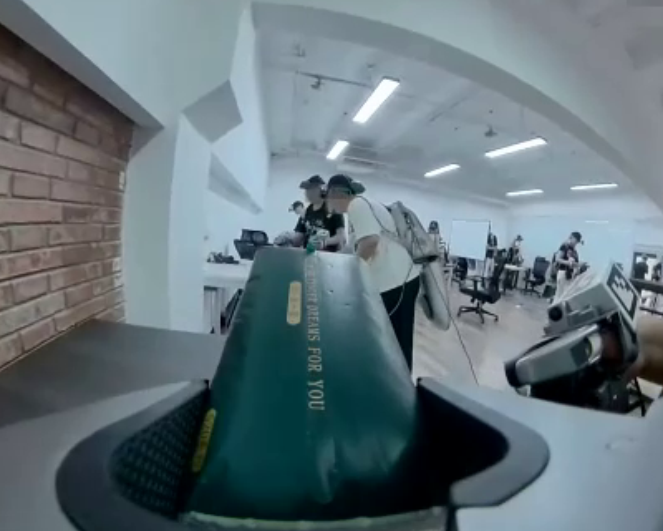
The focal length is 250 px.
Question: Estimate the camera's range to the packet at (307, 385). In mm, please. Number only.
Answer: 85

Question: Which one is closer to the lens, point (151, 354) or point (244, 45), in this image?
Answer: point (151, 354)

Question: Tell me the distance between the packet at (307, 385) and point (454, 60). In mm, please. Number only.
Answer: 1639

